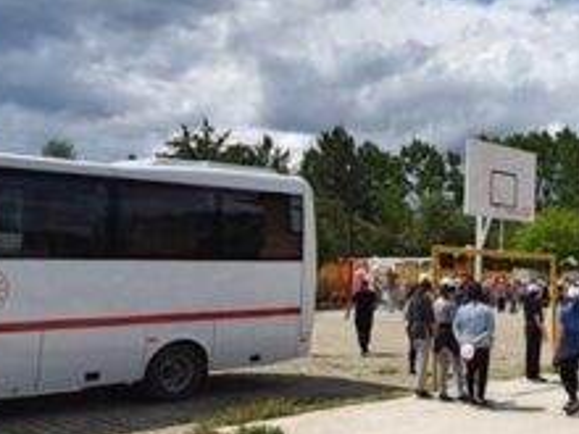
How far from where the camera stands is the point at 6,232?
1074 centimetres

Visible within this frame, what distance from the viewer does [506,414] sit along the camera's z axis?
404 inches

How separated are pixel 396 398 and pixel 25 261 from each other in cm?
500

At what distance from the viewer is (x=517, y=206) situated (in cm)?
1862

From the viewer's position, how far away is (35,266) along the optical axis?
10.9 meters

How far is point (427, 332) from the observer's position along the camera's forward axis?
11891 mm

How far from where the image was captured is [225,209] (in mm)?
12238

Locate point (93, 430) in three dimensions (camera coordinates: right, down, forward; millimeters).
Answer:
(-2059, 2432, 10401)

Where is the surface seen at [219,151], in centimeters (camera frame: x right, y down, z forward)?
(-339, -377, 4948)

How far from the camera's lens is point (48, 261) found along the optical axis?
11.0 m

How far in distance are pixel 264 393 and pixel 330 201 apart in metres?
45.2

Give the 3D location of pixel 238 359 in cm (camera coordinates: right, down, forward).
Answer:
(-59, 204, 1245)

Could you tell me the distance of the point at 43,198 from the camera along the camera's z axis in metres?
11.0

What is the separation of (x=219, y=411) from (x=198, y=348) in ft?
3.85

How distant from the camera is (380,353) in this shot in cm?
1848

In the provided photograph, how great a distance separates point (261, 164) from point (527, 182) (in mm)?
33444
